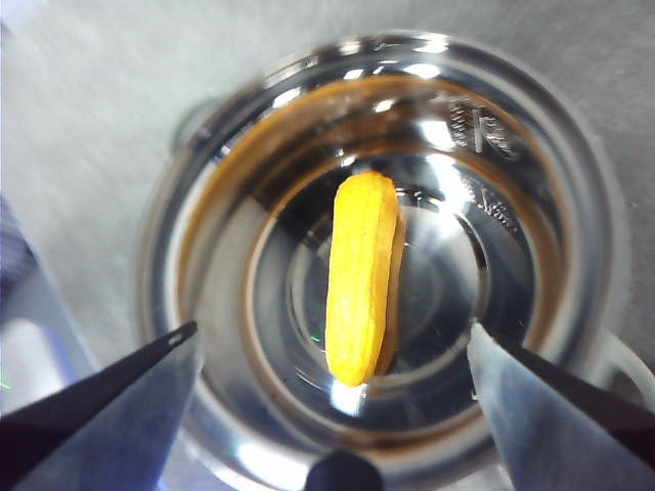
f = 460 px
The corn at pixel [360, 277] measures 4 cm across.
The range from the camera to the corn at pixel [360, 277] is 27 cm.
